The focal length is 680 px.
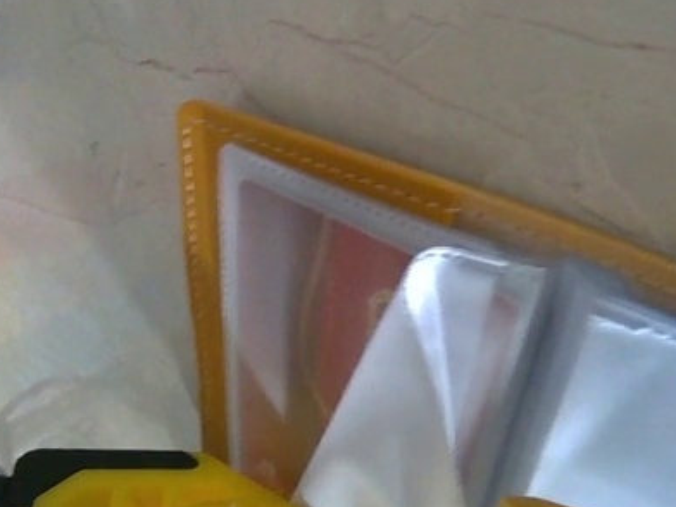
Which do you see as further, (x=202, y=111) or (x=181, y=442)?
(x=181, y=442)

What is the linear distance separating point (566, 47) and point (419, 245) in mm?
37

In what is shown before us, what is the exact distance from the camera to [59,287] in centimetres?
20.7

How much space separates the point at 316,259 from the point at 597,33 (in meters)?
0.063

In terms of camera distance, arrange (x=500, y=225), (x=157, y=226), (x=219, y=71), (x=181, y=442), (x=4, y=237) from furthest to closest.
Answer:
(x=4, y=237) > (x=181, y=442) > (x=157, y=226) > (x=219, y=71) > (x=500, y=225)

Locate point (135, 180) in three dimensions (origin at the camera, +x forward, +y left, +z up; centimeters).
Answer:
(16.1, 4.7, 1.7)

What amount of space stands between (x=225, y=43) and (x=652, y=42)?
7.5cm

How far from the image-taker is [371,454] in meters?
0.125

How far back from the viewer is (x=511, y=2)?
9.1 cm

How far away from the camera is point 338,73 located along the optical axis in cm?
11.3

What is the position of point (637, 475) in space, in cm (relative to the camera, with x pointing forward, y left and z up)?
(9.2, -4.2, -3.1)

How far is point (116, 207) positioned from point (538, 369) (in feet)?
0.377

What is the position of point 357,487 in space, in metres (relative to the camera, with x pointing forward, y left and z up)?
(0.131, -0.004, -0.046)

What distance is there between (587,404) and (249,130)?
7.7 centimetres

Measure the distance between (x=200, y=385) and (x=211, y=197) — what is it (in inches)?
2.11

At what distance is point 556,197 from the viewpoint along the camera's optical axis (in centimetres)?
9.7

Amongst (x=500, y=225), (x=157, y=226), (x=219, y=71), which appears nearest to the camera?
(x=500, y=225)

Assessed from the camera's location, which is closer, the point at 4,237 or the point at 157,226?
the point at 157,226

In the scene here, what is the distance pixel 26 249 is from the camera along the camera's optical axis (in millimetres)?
212

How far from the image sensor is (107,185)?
170mm

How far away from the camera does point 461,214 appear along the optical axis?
0.107 meters

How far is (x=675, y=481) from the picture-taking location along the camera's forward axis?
8.9 centimetres
